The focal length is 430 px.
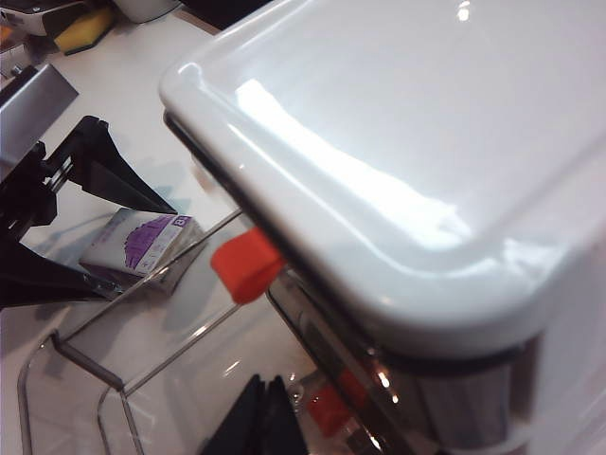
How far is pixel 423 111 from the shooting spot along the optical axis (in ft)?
0.273

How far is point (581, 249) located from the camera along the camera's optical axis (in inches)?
2.19

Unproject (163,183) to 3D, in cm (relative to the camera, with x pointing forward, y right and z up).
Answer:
(39.3, -13.2, 3.9)

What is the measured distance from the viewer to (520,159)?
0.067 m

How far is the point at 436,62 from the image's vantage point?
3.67 inches

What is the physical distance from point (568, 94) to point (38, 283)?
0.950ft

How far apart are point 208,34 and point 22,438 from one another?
540 mm

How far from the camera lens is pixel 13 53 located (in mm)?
787

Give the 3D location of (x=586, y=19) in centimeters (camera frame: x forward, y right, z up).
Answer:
(8.7, 5.6, 4.2)

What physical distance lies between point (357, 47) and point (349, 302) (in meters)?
0.072

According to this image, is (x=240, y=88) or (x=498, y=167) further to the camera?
(x=240, y=88)

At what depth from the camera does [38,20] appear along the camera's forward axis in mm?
777

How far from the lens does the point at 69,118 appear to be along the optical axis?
572 mm

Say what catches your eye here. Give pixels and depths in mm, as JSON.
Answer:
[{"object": "open tray", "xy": [204, 384], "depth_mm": 241}]

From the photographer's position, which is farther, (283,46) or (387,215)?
(283,46)

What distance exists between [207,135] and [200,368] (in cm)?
18.5

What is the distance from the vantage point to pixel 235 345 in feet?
0.827

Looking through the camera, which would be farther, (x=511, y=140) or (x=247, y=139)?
(x=247, y=139)
